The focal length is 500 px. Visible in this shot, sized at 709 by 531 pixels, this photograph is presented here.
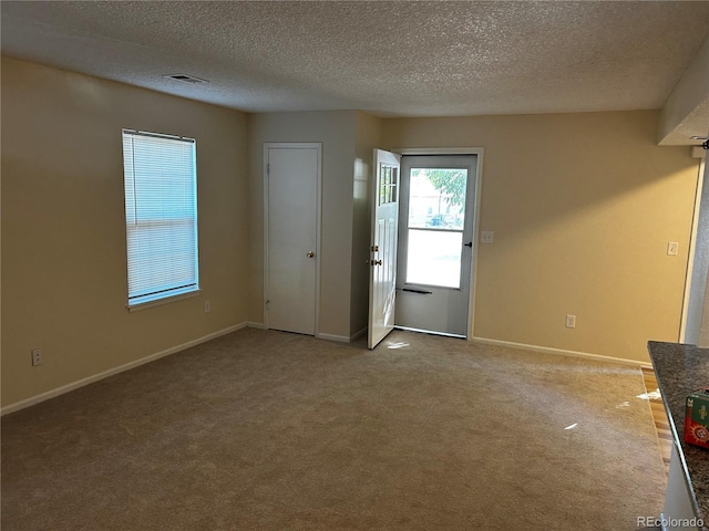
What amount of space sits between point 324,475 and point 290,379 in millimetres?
1396

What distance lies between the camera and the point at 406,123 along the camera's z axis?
5.29 meters

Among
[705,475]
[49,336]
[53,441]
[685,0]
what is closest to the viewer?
[705,475]

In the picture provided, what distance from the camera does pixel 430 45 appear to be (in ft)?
8.45

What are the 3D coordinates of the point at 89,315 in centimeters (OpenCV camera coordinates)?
(-204, 39, 383)

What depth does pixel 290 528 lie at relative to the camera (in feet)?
7.63

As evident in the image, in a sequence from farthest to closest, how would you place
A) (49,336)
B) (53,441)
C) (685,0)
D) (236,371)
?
(236,371)
(49,336)
(53,441)
(685,0)

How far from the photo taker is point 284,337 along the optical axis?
206 inches

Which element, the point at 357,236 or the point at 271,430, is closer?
the point at 271,430

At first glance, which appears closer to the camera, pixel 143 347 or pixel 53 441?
pixel 53 441

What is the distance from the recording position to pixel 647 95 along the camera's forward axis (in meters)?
3.71

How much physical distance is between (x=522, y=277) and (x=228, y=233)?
304 cm

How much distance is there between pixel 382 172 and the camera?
188 inches

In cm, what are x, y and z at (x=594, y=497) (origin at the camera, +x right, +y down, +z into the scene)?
(126, 122, 262)

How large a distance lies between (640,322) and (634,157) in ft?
4.93

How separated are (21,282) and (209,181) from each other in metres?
1.99

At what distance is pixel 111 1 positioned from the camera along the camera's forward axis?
2.10m

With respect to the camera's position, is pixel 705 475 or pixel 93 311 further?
pixel 93 311

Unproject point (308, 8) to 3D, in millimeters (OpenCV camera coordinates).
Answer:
(-193, -1081, 2090)

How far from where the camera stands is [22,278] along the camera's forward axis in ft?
11.0

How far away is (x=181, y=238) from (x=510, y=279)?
3.23 m

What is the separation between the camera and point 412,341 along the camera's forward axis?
5246mm

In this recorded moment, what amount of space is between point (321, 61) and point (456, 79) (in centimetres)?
95
